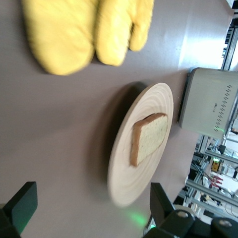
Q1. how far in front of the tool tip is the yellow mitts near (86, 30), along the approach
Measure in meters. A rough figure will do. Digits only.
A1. 0.09

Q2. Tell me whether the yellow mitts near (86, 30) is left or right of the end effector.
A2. left

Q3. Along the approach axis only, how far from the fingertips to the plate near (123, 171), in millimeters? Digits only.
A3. 259

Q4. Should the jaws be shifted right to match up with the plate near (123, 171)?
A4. yes

